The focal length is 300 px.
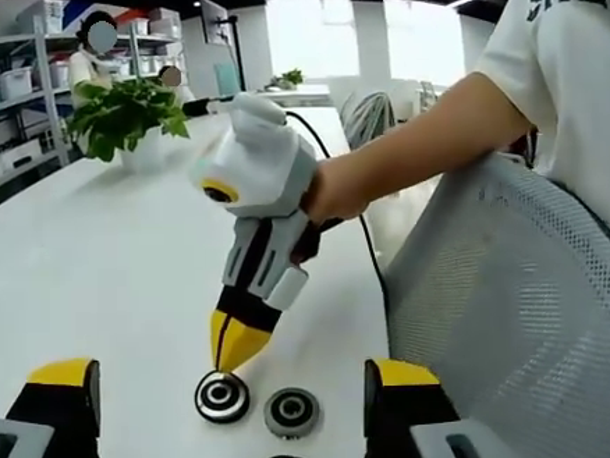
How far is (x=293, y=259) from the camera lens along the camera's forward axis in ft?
0.675

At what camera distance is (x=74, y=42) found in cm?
182.3

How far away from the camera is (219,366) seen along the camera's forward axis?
0.201 meters

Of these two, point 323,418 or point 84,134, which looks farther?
point 84,134

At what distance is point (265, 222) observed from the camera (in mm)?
235

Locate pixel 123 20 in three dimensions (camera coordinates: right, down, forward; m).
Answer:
(-2.443, -3.122, 2.869)

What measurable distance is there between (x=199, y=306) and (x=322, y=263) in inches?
6.54

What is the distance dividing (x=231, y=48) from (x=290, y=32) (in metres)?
3.683

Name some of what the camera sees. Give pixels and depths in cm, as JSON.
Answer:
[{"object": "potted plant", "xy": [124, 112], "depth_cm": 64.6}]

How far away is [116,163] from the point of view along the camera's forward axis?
0.891m

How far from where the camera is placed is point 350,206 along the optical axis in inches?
9.86

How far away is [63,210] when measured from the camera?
0.554 meters

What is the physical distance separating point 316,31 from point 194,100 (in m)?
4.309

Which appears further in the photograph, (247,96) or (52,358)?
(52,358)

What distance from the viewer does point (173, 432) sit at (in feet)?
0.586

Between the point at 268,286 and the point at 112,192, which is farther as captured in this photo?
the point at 112,192

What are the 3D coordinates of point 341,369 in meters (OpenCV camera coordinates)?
(0.039, 0.127, 0.247)

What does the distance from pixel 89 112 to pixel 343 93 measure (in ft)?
17.667
